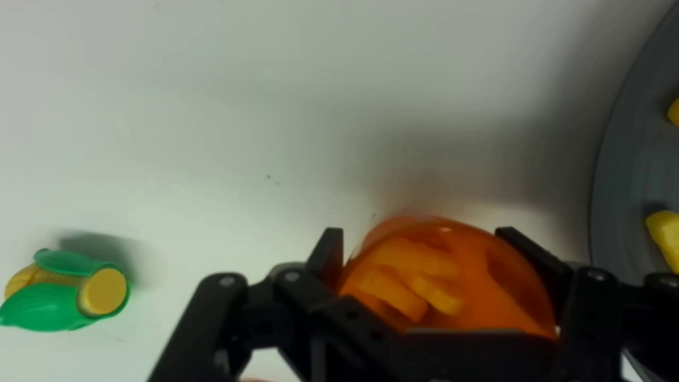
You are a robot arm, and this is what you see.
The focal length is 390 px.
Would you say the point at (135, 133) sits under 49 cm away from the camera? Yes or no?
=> Yes.
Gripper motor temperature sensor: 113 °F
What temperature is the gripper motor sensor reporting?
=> 113 °F
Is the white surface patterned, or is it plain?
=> It is plain, apart from a few tiny dark specks.
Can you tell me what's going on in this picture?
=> A black gripper holds an orange container with pieces inside over a white surface, with a green and yellow toy to the left and a grey round dish holding yellow pieces to the right.
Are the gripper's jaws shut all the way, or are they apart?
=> They are apart, with an orange object between them.
